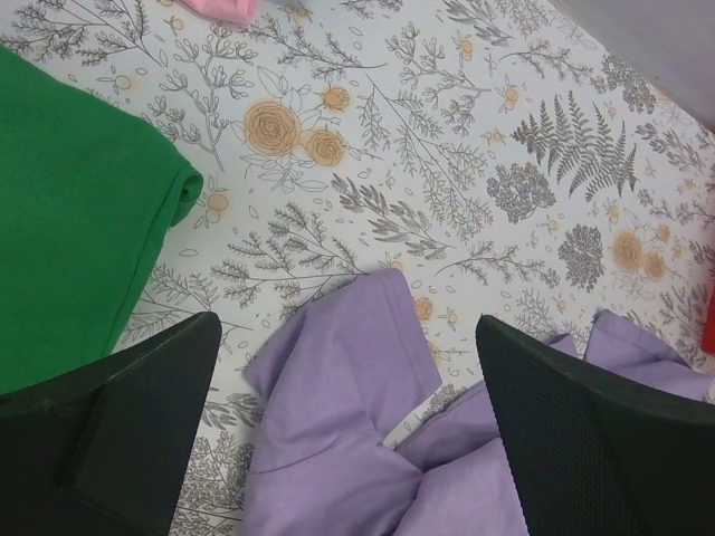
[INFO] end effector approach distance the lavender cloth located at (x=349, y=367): 6 cm.
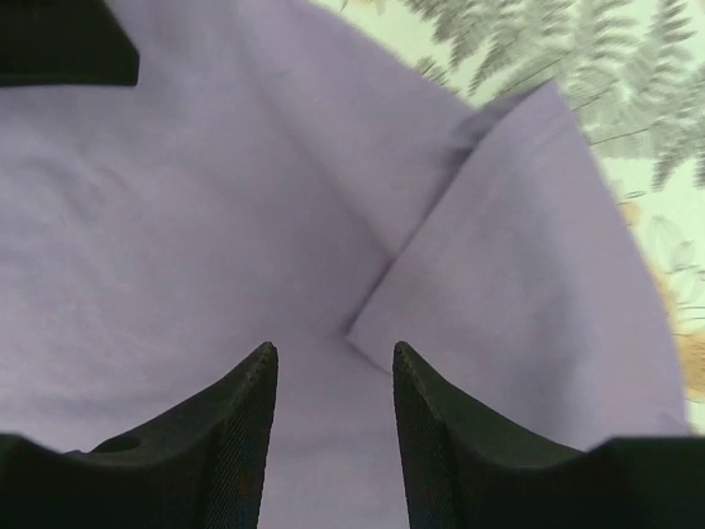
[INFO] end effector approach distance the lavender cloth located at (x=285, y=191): 10 cm.
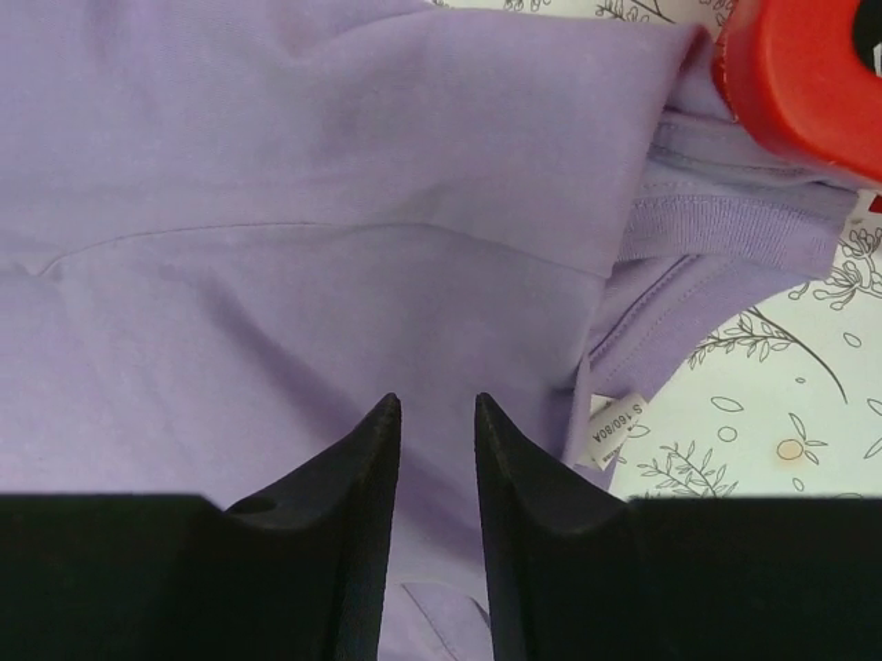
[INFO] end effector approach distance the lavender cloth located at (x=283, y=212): 5 cm.
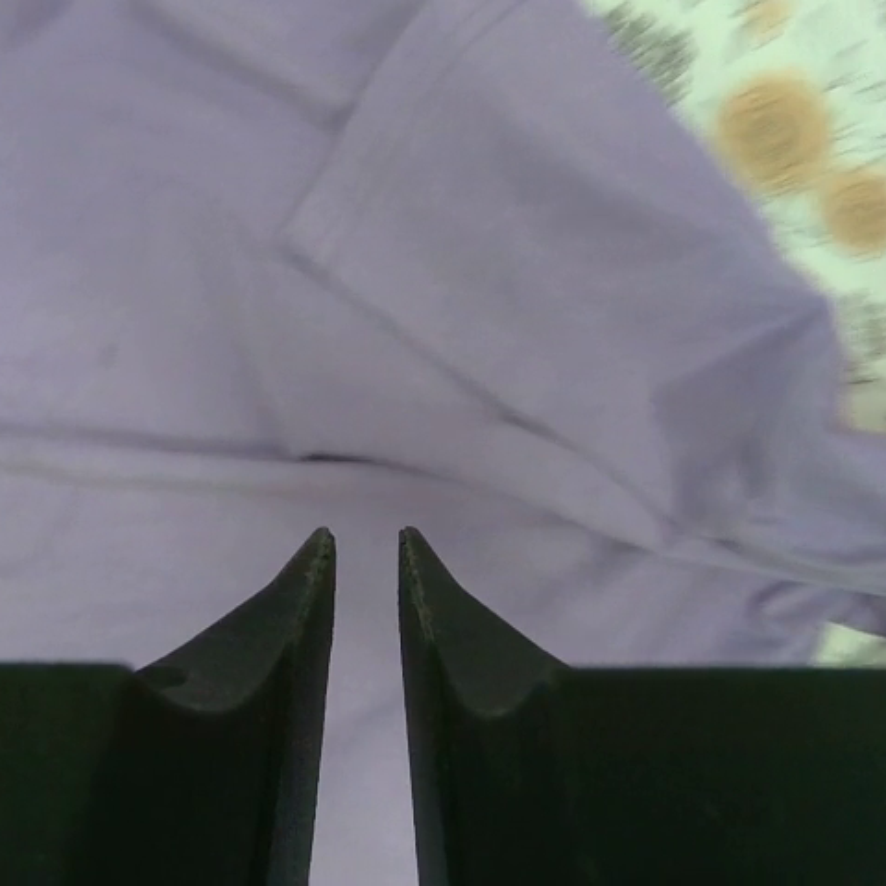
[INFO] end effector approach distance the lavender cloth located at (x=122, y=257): 14 cm.
